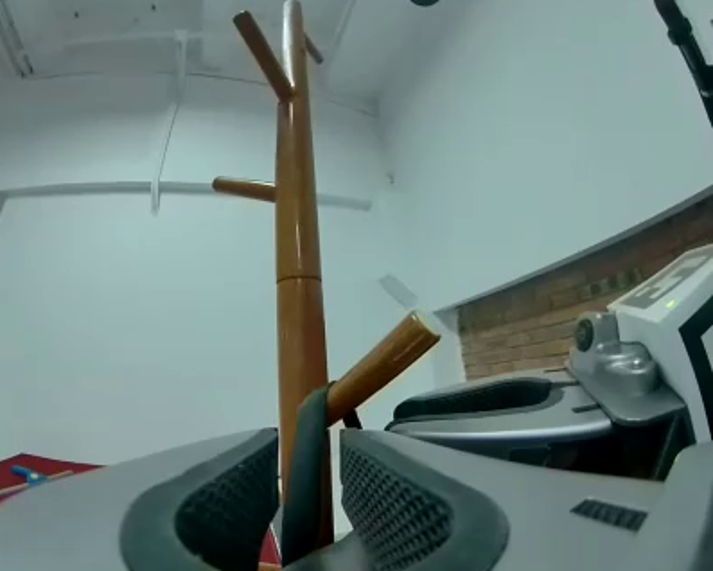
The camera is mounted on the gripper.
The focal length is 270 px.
| 3D distance between the spot at (324, 198) and the spot at (180, 419) | 1.3 metres |
| nearer the camera, the spot at (320, 140) or the spot at (467, 351) | The spot at (467, 351) |
| the spot at (306, 185) depth | 0.2 metres |
| measured distance the spot at (378, 193) to the spot at (320, 140) | 0.5 metres |
